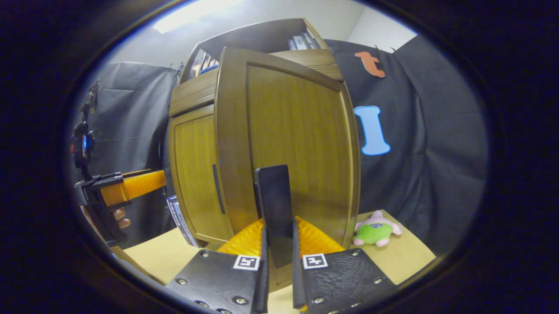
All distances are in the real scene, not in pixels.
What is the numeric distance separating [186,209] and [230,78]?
0.441m

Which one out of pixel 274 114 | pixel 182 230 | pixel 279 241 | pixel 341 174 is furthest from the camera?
pixel 182 230

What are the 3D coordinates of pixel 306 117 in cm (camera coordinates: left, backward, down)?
(-4.2, -21.5, -7.8)

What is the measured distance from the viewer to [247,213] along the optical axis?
151 mm

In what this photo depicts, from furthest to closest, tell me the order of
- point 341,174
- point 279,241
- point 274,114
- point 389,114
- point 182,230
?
point 389,114, point 182,230, point 341,174, point 274,114, point 279,241

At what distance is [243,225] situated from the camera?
0.144 meters

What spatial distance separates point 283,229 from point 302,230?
0.021 meters

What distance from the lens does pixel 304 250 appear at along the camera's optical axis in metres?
0.085

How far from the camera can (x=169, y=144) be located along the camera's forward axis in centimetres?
34.9

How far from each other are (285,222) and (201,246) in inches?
20.39

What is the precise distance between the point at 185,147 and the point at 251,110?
0.289 m

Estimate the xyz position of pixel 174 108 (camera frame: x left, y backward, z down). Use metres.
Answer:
(0.335, -0.322, -0.186)

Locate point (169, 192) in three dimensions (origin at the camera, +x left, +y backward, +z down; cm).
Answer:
(73.0, -68.8, 23.7)

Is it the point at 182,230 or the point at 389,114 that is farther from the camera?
the point at 389,114

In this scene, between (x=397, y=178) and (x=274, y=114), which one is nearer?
(x=274, y=114)

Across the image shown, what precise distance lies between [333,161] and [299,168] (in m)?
0.085

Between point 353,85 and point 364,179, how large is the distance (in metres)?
0.577

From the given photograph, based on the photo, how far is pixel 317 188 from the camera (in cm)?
22.5

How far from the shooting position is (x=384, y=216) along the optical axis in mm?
515

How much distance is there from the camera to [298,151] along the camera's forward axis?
0.672 feet

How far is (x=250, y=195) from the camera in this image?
0.156 metres

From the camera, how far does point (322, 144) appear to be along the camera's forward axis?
9.15 inches
